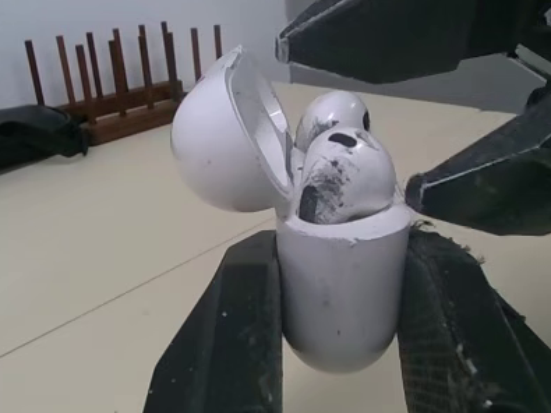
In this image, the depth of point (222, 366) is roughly 0.064 m.
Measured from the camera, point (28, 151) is 0.539 m away.
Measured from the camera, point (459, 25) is 0.128 m away.
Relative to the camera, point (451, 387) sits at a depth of 0.063 m.
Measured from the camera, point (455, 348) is 0.063 m away.
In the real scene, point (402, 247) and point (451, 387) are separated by 0.022 m, point to point.
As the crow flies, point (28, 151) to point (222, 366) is 0.536 m.
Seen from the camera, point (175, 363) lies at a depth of 0.066 m.
